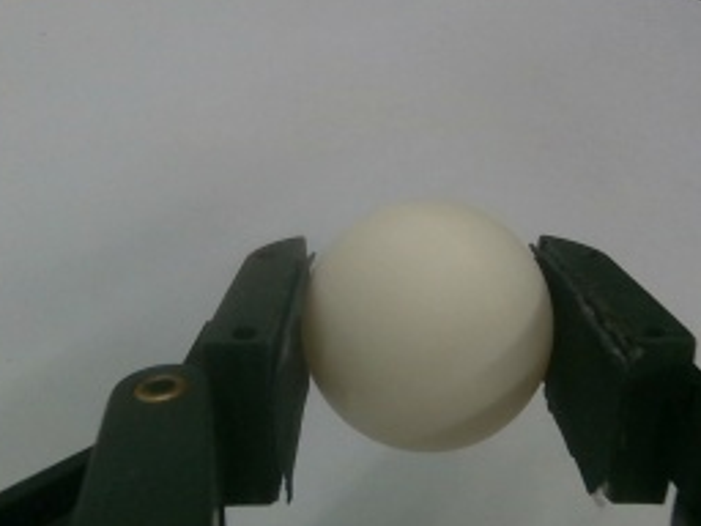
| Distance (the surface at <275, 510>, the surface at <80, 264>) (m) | 0.10 |
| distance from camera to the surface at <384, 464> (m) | 0.17 |
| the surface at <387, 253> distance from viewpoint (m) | 0.07 |
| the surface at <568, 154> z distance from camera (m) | 0.28 |
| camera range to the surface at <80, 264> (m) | 0.20 |
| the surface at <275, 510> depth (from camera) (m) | 0.16 |
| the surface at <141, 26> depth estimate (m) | 0.29 |
